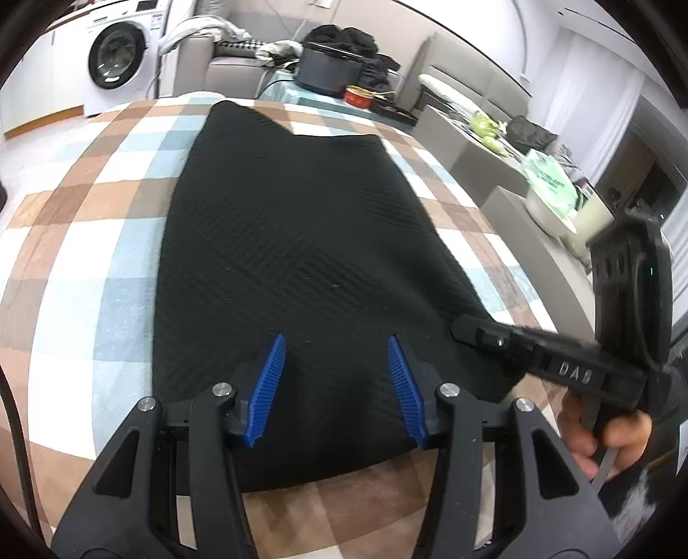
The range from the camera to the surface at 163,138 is 27.2 cm.
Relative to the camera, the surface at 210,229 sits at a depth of 17.8 cm.
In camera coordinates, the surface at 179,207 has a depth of 18.0 cm.
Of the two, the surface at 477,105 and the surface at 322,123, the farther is the surface at 477,105.
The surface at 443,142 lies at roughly 81.0 cm from the camera.
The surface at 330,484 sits 12.0 cm from the camera.
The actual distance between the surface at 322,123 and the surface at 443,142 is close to 58.0 cm.
